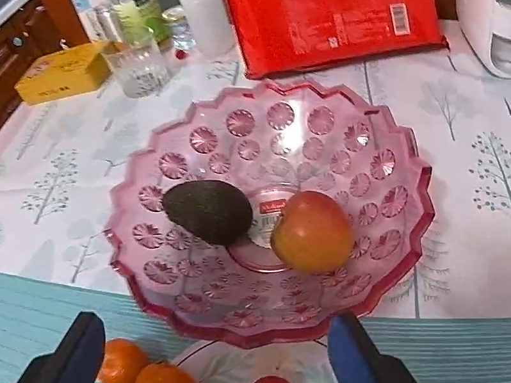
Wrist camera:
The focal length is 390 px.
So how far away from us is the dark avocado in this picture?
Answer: 33.5 cm
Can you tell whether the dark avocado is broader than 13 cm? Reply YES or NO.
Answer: NO
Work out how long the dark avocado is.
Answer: 7.7 cm
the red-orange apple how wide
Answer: 6.1 cm
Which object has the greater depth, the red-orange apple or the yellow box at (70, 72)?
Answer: The yellow box
